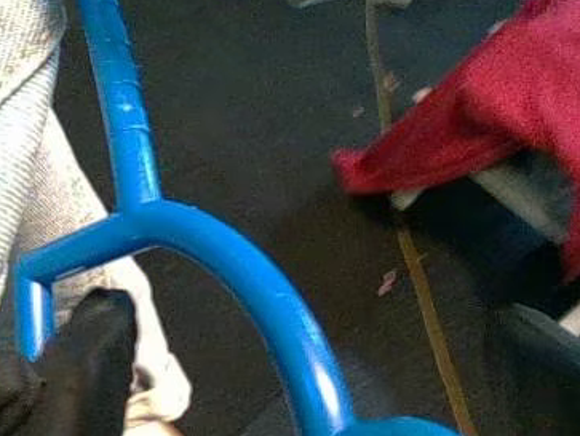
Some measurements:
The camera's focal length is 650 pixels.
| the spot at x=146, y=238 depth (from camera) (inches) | 4.5 |
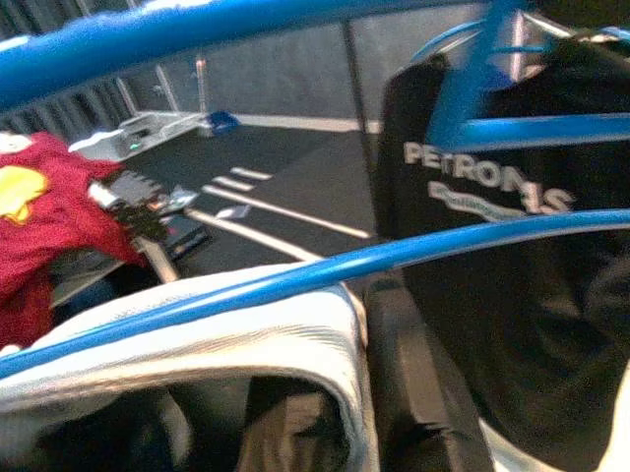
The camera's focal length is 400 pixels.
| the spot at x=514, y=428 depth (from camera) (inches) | 26.8 |
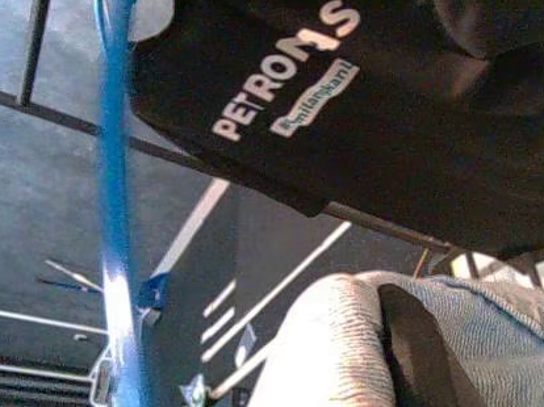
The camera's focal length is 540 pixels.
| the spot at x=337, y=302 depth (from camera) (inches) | 3.2 |
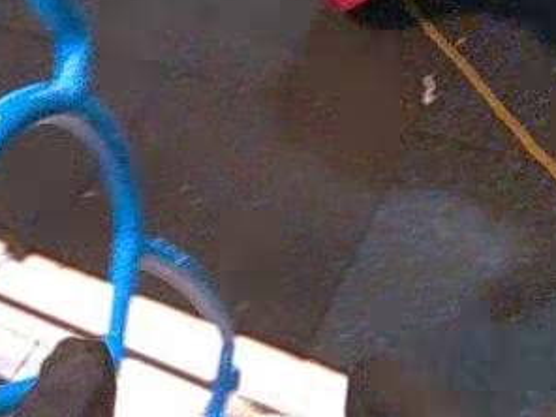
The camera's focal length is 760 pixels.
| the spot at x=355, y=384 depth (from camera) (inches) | 3.6 |
